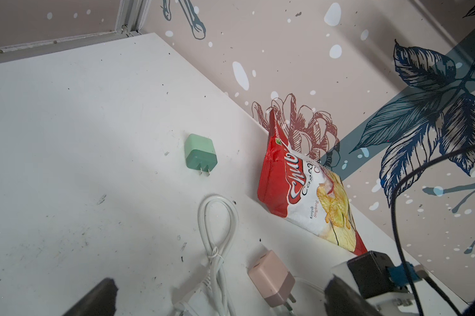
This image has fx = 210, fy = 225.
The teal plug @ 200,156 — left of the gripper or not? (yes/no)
yes
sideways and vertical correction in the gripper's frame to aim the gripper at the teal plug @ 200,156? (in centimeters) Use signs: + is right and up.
[-2.3, -3.8]
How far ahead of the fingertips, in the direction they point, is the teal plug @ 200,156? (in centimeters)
21.6
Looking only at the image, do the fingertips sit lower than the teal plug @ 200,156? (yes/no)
yes
